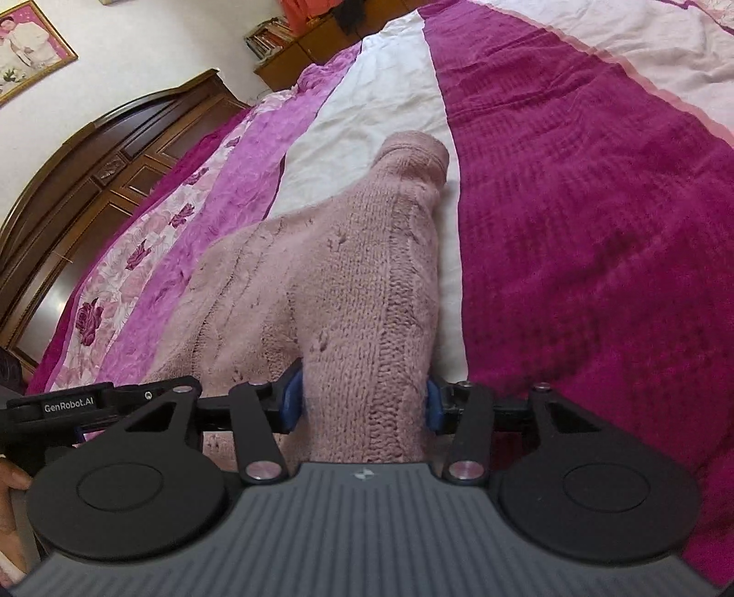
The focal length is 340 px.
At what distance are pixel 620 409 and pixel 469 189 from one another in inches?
6.93

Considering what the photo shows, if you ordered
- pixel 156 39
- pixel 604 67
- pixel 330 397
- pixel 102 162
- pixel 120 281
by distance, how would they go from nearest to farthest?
pixel 330 397 → pixel 604 67 → pixel 120 281 → pixel 102 162 → pixel 156 39

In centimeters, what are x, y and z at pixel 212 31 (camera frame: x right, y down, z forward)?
(-115.2, -191.3, 183.9)

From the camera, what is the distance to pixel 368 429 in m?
0.109

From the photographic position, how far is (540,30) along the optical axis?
0.330 metres

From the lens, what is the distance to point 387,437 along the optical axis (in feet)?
0.354

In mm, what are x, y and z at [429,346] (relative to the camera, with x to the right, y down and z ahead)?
(25, 24, 134)

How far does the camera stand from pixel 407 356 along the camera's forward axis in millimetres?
122

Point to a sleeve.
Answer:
[408,166]

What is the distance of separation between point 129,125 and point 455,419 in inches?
70.27

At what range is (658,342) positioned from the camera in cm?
9.5

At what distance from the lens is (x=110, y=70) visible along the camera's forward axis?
3.719ft

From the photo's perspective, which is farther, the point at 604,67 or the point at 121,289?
the point at 121,289

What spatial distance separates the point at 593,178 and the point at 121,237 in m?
1.056

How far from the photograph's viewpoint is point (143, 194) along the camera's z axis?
112.2 cm

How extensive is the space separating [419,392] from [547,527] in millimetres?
81

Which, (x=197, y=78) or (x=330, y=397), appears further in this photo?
(x=197, y=78)

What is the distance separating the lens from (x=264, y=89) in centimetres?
222.6
